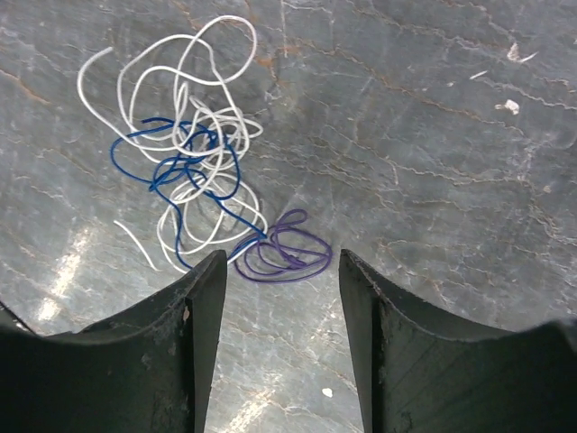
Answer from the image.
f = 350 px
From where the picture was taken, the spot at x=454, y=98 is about 7.2 inches away.
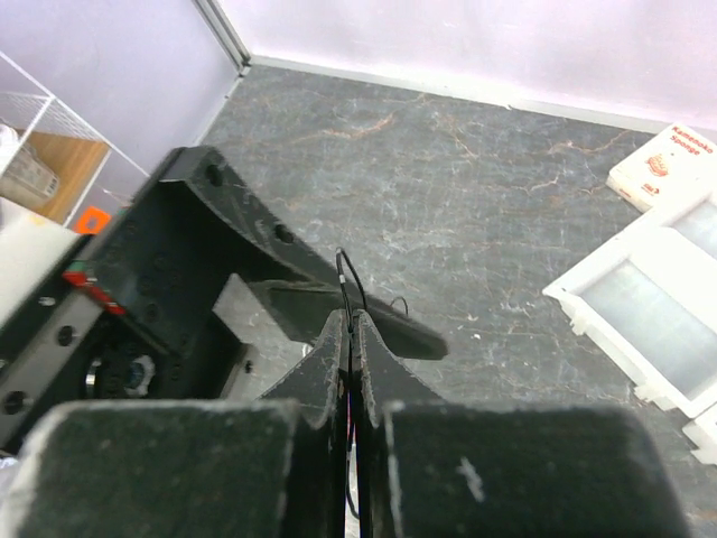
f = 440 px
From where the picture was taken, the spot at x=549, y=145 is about 24.4 inches away.
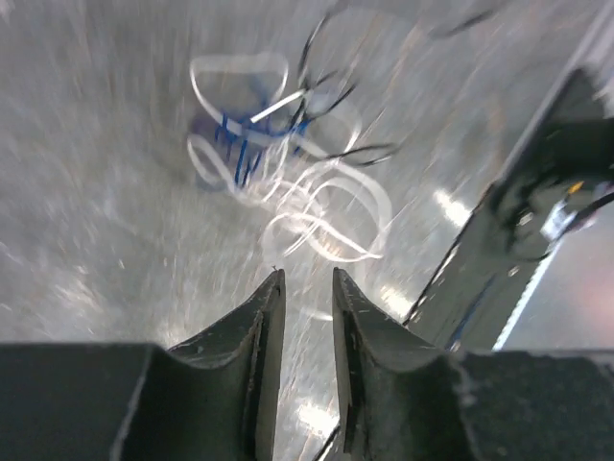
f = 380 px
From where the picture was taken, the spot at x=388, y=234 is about 12.6 inches away.
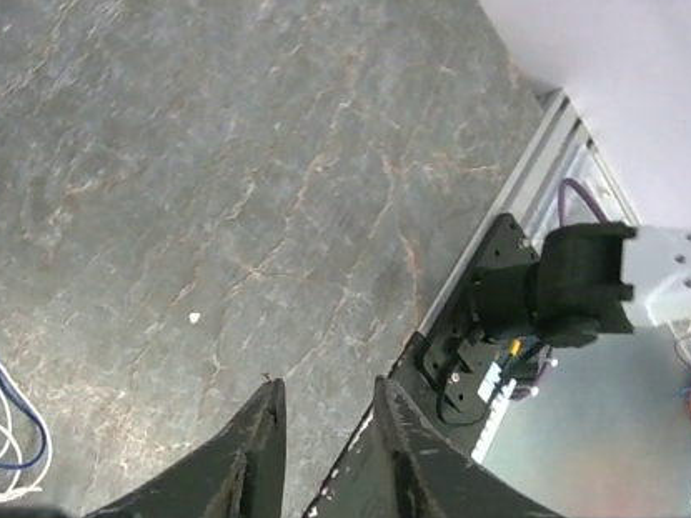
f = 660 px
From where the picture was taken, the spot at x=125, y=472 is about 14.4 inches away.
